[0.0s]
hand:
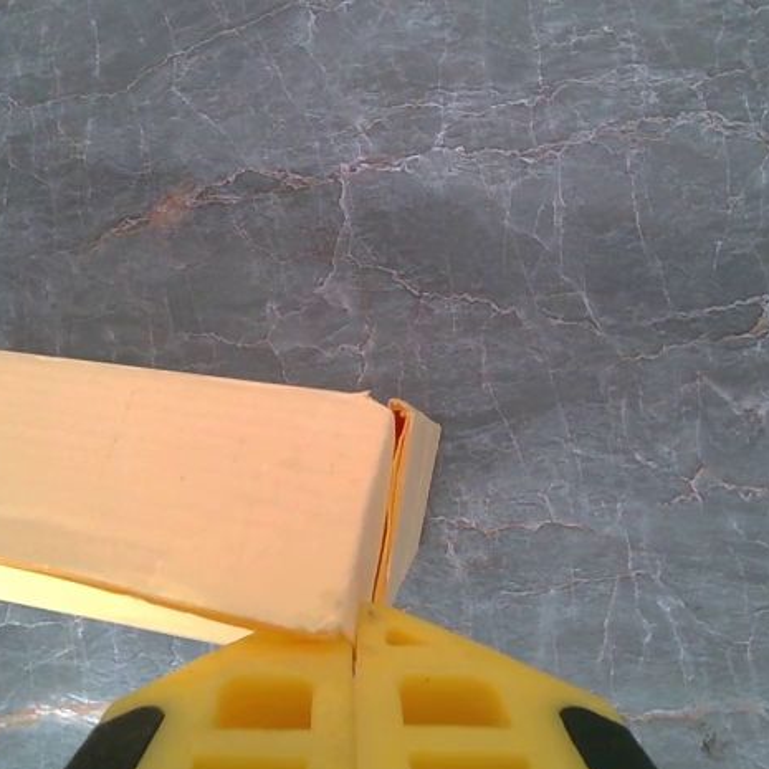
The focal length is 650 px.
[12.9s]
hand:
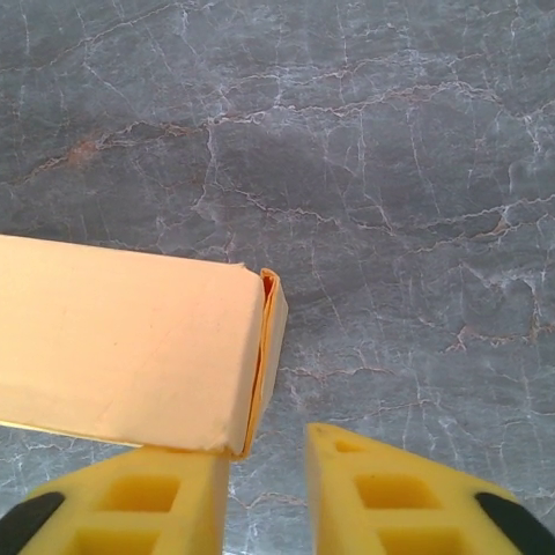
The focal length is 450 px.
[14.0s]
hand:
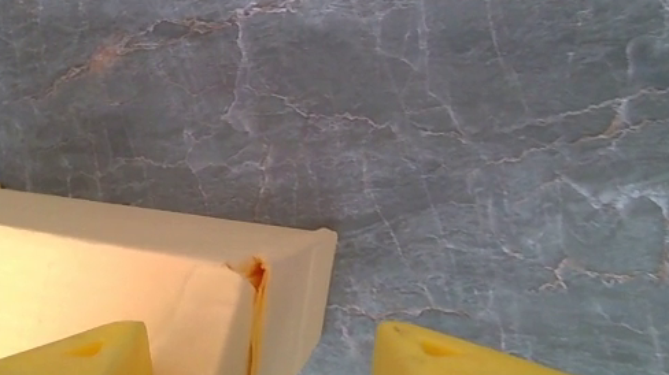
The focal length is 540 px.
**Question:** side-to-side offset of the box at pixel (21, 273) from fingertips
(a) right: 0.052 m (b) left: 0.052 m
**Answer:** (b)

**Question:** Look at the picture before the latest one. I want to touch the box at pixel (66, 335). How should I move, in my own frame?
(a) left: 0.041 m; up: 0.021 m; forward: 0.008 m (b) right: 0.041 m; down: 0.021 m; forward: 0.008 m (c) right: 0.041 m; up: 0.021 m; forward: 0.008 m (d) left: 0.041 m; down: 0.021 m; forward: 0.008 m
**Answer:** (a)

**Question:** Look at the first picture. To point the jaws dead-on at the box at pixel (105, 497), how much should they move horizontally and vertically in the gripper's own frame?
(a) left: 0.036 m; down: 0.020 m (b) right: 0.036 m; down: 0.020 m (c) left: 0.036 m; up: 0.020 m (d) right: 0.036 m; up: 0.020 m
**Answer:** (c)

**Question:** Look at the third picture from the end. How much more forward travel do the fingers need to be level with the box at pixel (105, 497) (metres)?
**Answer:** 0.005 m

